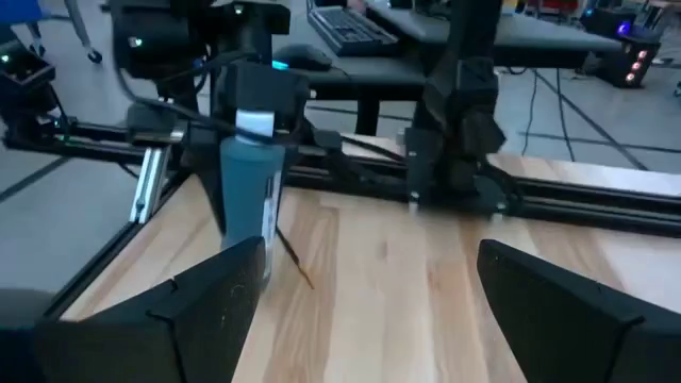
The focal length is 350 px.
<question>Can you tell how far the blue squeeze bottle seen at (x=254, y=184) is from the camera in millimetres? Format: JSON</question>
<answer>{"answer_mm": 256}</answer>
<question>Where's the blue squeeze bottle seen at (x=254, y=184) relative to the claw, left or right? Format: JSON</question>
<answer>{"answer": "left"}</answer>
